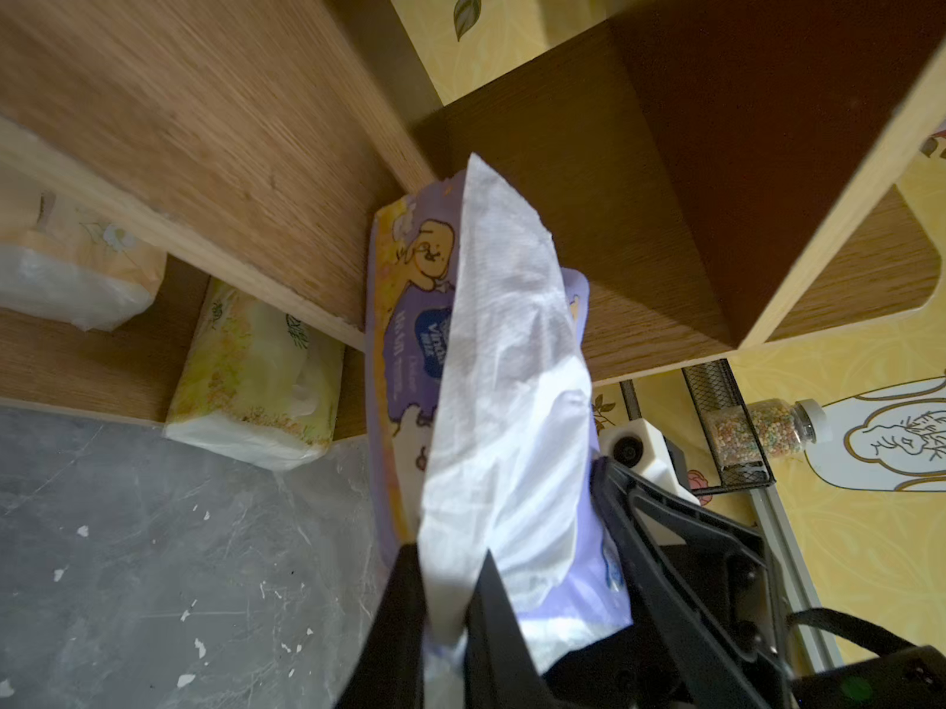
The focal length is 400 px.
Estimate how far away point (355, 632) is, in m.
0.34
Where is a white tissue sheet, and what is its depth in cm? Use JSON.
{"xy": [506, 466], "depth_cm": 8.9}
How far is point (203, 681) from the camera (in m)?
0.22
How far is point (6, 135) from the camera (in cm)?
6.5
